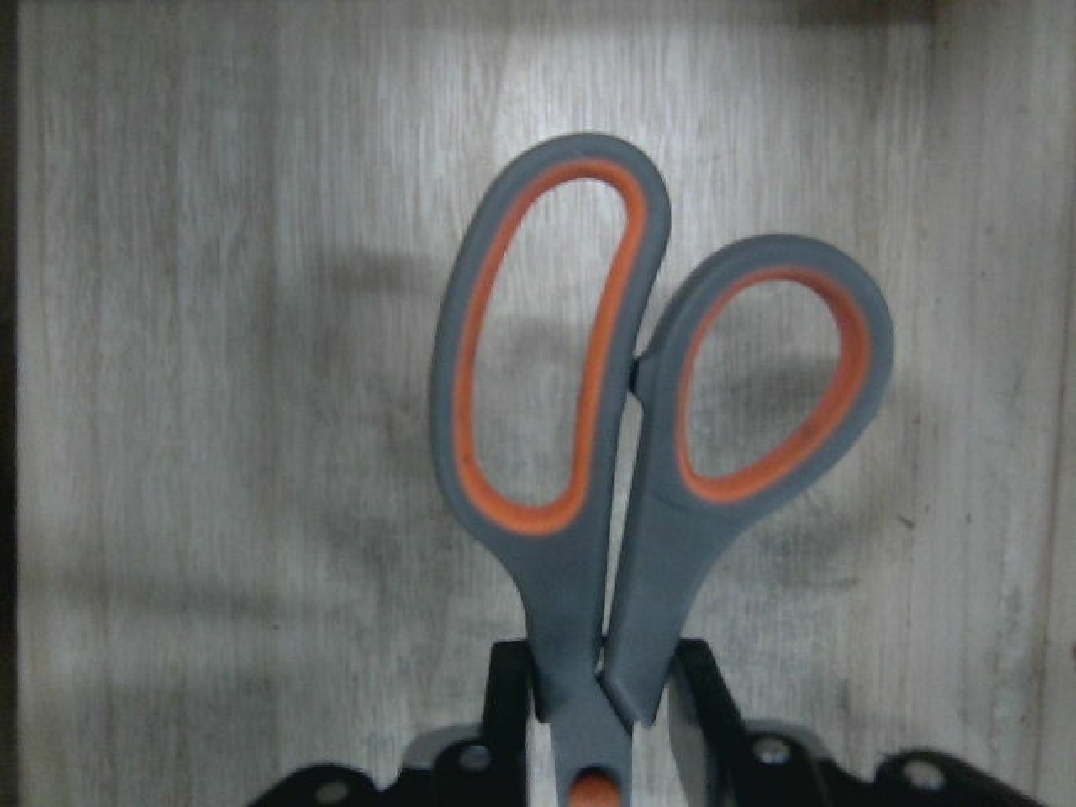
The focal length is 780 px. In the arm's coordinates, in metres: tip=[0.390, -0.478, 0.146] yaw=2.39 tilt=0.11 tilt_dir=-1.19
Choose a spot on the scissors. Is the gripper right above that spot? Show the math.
Scissors: pixel (685, 513)
Spot straight below the gripper: (599, 687)
Gap right in the image ≈ 0.016 m
Gap up in the image ≈ 0.041 m
Image right, in the arm's axes = (cos(yaw), sin(yaw)) = (cos(2.39), sin(2.39)) = (-0.731, 0.683)
Image up, in the arm's axes = (-sin(yaw), cos(yaw)) = (-0.683, -0.731)
Move = gap right * image right + gap up * image up = 0.016 * (-0.731, 0.683) + 0.041 * (-0.683, -0.731) = (-0.040, -0.019) m
Goal = tip + move = (0.390, -0.478) + (-0.040, -0.019) = (0.350, -0.497) m
Distance to move = sqrt((-0.040)^2 + (-0.019)^2) = 0.044 m
Lined up (within 0.02 m)? 0.044 >= 0.02, so no
